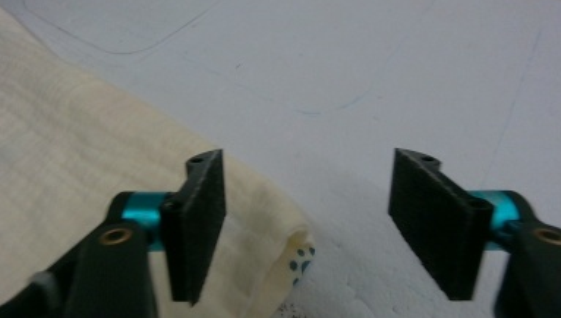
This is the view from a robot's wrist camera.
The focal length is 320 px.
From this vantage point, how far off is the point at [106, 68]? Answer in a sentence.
In this image, the depth of the point at [106, 68] is roughly 19.6 cm.
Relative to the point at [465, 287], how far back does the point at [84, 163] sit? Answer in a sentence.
The offset in depth of the point at [84, 163] relative to the point at [465, 287] is 8.2 cm.
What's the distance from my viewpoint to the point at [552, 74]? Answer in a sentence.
In camera coordinates, the point at [552, 74] has a depth of 18.8 cm.
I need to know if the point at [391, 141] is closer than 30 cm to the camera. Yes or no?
Yes
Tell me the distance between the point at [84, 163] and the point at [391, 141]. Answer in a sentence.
Taking depth into account, the point at [84, 163] and the point at [391, 141] are 15.4 cm apart.
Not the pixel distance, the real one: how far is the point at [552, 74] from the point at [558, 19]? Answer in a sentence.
A straight line from the point at [552, 74] to the point at [558, 19] would be 6.0 cm long.
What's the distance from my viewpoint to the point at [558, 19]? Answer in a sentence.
In this image, the depth of the point at [558, 19] is roughly 21.7 cm.
